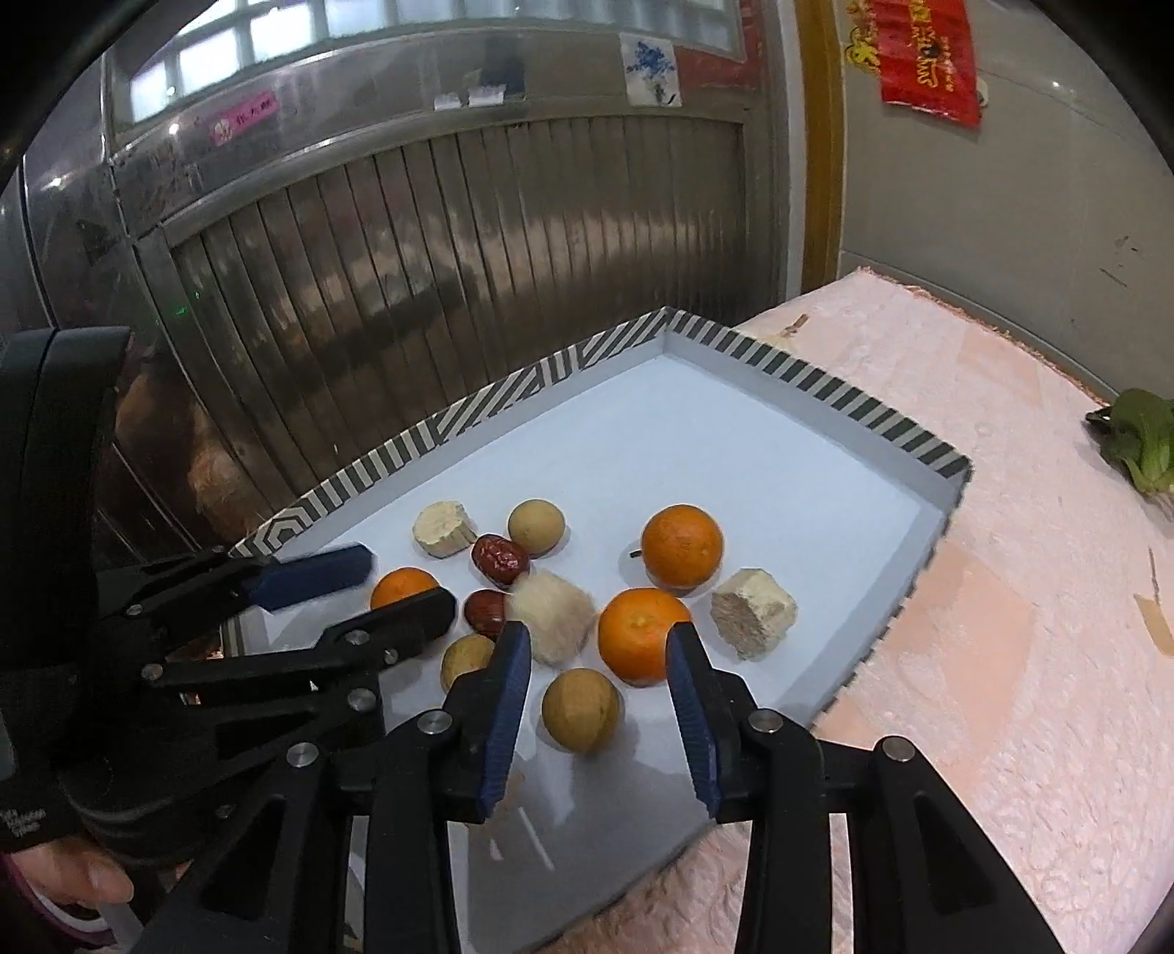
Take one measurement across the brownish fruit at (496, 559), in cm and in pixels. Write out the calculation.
Real span ≈ 1.9 cm
Opposite edges: (482, 573), (514, 543)
Span in pixels = √((514 − 482)² + (573 − 543)²) = 44 px
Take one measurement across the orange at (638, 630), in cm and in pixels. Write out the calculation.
Real span ≈ 3.3 cm
Opposite edges: (618, 676), (658, 589)
Span in pixels = √((658 − 618)² + (676 − 589)²) = 96 px
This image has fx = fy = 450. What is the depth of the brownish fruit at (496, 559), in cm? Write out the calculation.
Depth = focal length × real span / span in pixels = 450 × 1.9 / 44 = 19.4 cm
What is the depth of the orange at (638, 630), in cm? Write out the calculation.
Depth = focal length × real span / span in pixels = 450 × 3.3 / 96 = 15.5 cm
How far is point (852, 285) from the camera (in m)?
0.419
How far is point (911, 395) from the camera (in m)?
0.265
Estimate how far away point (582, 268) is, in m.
0.385
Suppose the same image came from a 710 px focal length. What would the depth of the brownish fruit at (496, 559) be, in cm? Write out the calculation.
Depth = focal length × real span / span in pixels = 710 × 1.9 / 44 = 30.7 cm
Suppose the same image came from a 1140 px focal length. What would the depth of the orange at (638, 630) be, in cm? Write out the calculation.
Depth = focal length × real span / span in pixels = 1140 × 3.3 / 96 = 39.2 cm
